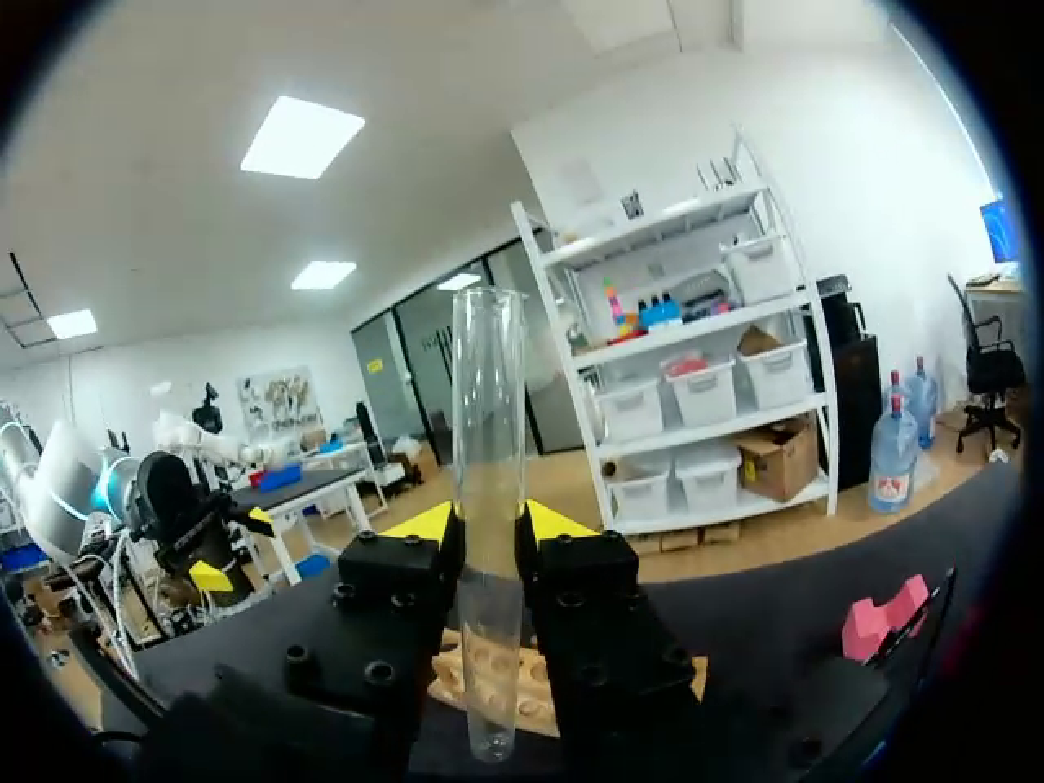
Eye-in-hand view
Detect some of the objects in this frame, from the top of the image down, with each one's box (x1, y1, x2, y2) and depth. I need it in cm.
1. white metal shelf: [538, 181, 765, 269], 120.7 cm
2. white plastic bin: [724, 243, 794, 305], 98.2 cm
3. white metal shelf: [573, 292, 809, 370], 126.2 cm
4. white plastic bin: [739, 339, 814, 409], 101.2 cm
5. white plastic bin: [666, 359, 736, 427], 120.1 cm
6. white plastic bin: [595, 377, 664, 442], 138.6 cm
7. white metal shelf: [595, 393, 829, 460], 110.3 cm
8. cardboard box: [734, 414, 819, 502], 103.6 cm
9. white plastic bin: [675, 440, 741, 512], 123.6 cm
10. white plastic bin: [608, 465, 670, 519], 143.6 cm
11. white metal shelf: [612, 470, 829, 535], 115.4 cm

